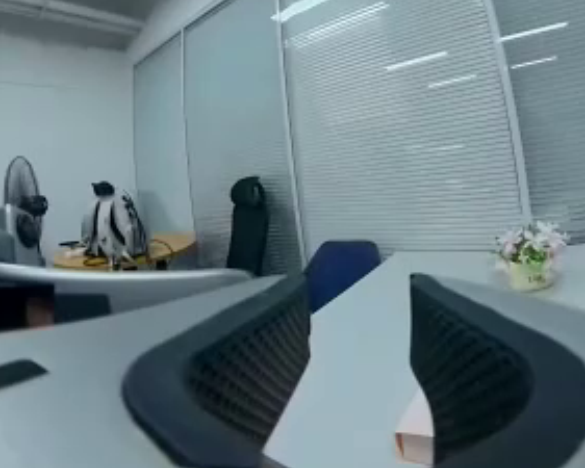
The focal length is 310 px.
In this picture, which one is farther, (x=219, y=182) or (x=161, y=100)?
(x=161, y=100)

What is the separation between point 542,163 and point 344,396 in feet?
3.090

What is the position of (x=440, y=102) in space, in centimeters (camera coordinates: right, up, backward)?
(55.5, 47.2, -101.6)

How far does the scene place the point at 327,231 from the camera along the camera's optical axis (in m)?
1.549

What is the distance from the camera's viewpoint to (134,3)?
2.758 meters

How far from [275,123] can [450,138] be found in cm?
93.0

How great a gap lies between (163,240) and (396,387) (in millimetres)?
1944

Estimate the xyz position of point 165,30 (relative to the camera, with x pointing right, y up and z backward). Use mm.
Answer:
(-1200, 1663, -2311)

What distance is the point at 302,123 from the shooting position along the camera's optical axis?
149.0 centimetres

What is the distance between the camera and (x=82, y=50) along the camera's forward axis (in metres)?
2.597

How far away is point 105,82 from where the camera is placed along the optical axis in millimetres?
2790

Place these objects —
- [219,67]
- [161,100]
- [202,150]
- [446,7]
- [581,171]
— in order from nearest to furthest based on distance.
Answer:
[581,171] → [446,7] → [219,67] → [202,150] → [161,100]

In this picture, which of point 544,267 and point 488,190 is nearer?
point 544,267

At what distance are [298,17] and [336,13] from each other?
0.249 metres

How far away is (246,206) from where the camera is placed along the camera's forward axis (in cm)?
172.9

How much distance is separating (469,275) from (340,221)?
0.691 meters

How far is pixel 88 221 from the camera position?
1722 mm

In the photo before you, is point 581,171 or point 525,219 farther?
point 525,219

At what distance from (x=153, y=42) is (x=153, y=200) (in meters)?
1.452

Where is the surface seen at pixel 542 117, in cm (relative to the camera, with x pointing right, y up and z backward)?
(83.9, 33.9, -79.4)

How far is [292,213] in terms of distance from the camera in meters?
1.665

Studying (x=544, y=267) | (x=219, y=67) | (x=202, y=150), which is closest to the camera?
(x=544, y=267)

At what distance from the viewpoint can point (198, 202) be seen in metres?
2.289
